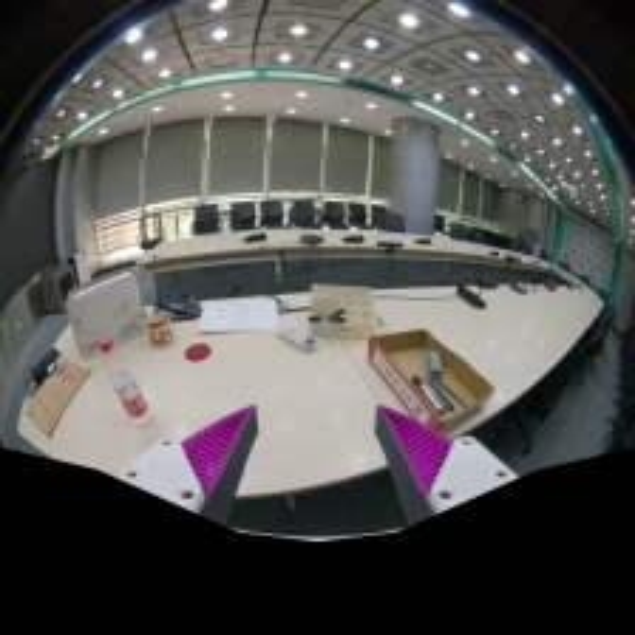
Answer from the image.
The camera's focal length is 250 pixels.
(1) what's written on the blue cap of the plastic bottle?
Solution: the bottle's cap is actually red, not blue, and i can't make out any writing on it.
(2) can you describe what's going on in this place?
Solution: it looks like a big meeting room with long pale tables, rows of dark chairs and lots of ceiling lights. the nearest table has a mix of everyday items and boxes on it, and two gripper fingers reach in from the bottom of the view.
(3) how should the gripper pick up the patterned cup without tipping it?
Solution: grip the sides gently and keep it upright
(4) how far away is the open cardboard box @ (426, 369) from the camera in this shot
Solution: around 68 cm
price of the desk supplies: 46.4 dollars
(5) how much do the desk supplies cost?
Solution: 46.4 dollars
